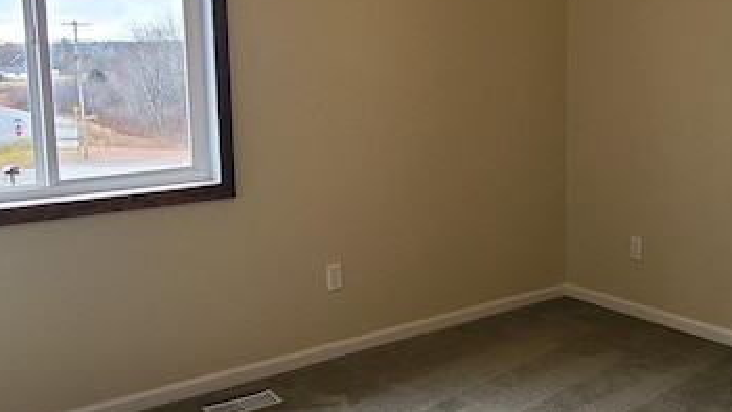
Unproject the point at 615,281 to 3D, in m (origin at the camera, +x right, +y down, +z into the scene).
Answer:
(1.29, 0.39, 3.96)

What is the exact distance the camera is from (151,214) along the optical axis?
3009 mm

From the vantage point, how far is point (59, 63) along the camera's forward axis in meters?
2.83

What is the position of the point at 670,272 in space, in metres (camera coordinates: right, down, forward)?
(1.47, 0.32, 3.66)

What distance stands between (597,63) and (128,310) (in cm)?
247

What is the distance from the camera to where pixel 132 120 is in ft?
9.88

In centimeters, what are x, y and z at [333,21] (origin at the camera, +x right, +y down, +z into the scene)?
(-13, -78, 326)

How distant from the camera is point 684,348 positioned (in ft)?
11.2

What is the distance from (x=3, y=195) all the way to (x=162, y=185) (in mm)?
544

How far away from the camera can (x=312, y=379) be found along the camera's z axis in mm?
3287

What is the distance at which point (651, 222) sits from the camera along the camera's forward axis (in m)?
3.71

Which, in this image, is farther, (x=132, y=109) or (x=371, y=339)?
(x=371, y=339)

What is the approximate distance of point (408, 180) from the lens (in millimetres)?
3599

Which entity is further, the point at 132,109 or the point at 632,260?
the point at 632,260

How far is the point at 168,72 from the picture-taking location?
3.05m

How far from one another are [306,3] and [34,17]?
101cm

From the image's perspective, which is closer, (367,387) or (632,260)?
(367,387)

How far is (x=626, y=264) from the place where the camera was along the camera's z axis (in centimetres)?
388

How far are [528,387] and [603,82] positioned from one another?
1.62 m

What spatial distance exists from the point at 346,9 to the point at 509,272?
163 centimetres

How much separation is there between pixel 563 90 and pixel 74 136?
240 centimetres
